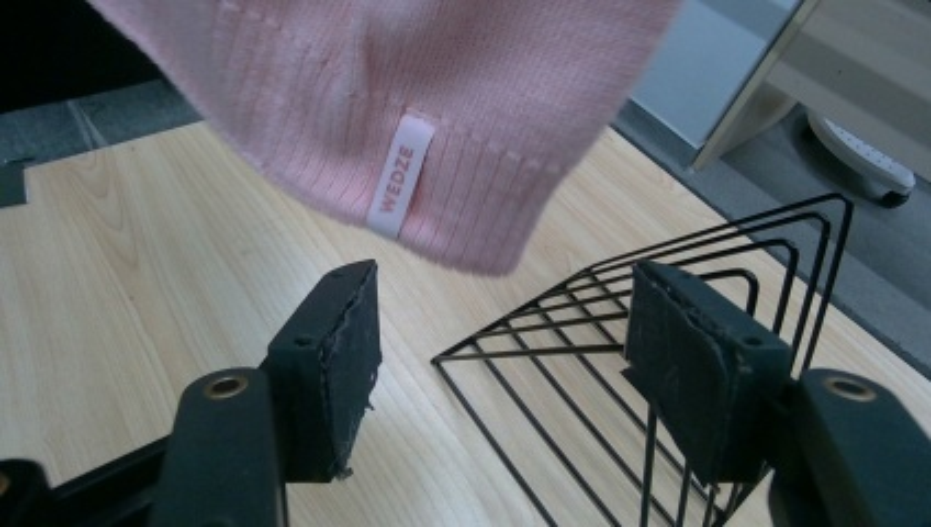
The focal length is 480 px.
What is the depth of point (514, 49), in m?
0.099
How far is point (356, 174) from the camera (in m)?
0.122
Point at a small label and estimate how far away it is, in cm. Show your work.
Position in the image: (398, 178)
Edges: (380, 234), (419, 120)
Size in the image = sqrt((419 - 380)**2 + (234 - 120)**2) = 120 px
Real size ~ 3.1 cm
Distance = focal length * real size / size in the image = 480 * 3.1 / 120 = 12.4 cm
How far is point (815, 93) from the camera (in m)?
1.150
